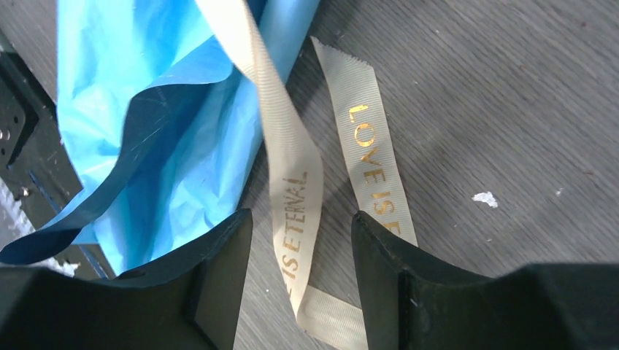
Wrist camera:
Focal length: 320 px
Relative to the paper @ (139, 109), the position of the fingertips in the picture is lower.
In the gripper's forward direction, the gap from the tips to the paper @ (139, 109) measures 2 centimetres.
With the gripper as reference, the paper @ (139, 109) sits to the left.
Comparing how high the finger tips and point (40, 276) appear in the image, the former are higher.
